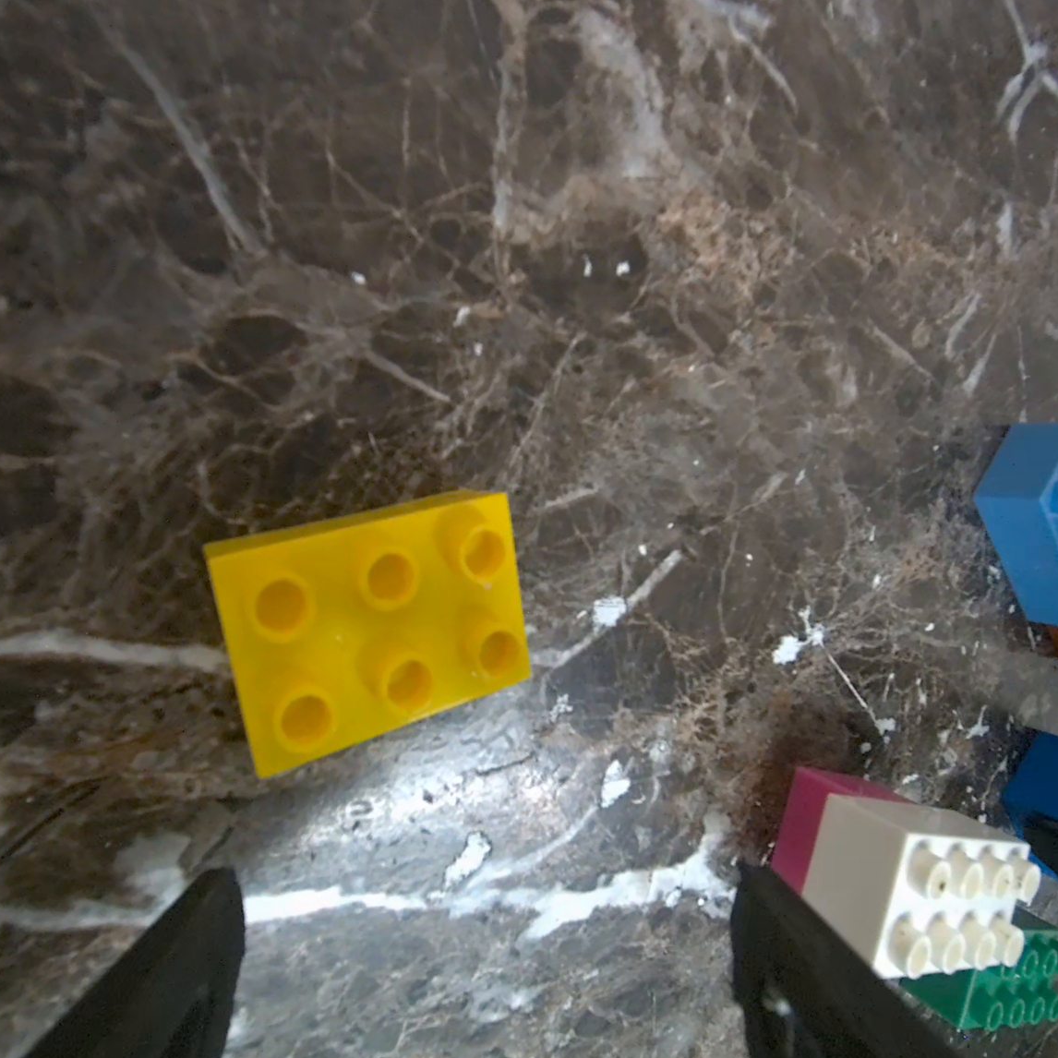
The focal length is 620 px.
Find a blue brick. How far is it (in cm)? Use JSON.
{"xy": [1049, 497], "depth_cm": 18.9}
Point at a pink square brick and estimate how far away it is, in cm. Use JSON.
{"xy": [815, 786], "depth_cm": 16.4}
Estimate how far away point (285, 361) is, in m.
0.105
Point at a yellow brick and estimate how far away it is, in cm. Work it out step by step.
Pixel: (372, 608)
Edges: (231, 662), (519, 593)
Size in pixels = √((519 - 231)² + (662 - 593)²) = 296 px
Physical size ≈ 4.7 cm
Distance = focal length · physical size / size in pixels = 620 · 4.7 / 296 = 9.8 cm
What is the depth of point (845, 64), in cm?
15.7
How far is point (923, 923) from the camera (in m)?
0.144
